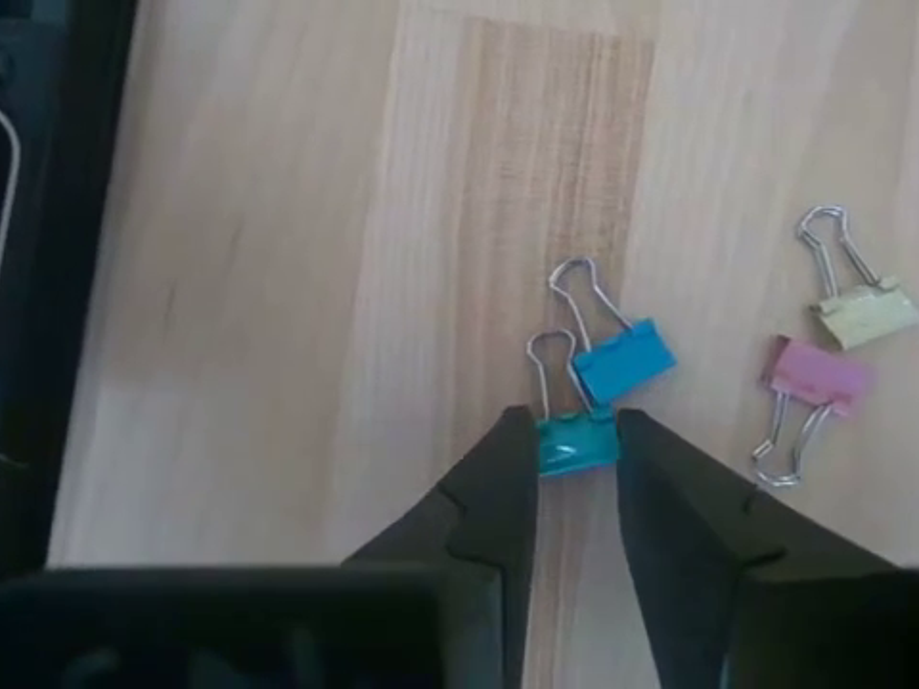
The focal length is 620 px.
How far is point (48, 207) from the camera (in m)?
0.09
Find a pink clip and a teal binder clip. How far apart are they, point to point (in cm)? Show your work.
Pink clip: pixel (824, 379), depth ~ 9.5 cm
Teal binder clip: pixel (577, 446), depth ~ 9.0 cm
Offset in the image plane ~ 4.0 cm
Depth offset = 9.5 - 9.0 = 0.5 cm
Total distance = sqrt(offset in the image plane**2 + depth offset**2) = sqrt(4.0**2 + 0.5**2) = 4.0 cm
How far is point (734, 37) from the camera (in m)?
0.10
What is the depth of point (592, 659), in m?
0.10
